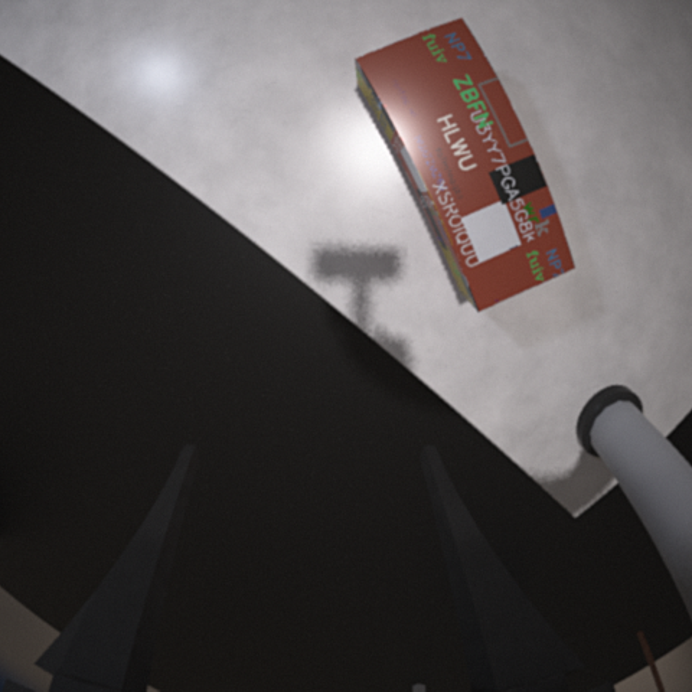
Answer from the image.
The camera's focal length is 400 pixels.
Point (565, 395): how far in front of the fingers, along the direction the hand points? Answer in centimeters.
Around 22.1 centimeters.
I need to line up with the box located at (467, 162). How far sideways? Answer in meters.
Right 0.113 meters.
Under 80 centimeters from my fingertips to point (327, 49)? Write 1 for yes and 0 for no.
1
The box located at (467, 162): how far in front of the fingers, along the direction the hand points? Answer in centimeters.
Around 20.5 centimeters.
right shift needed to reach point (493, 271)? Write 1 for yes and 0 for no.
1
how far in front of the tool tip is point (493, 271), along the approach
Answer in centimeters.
Around 19.0 centimeters.
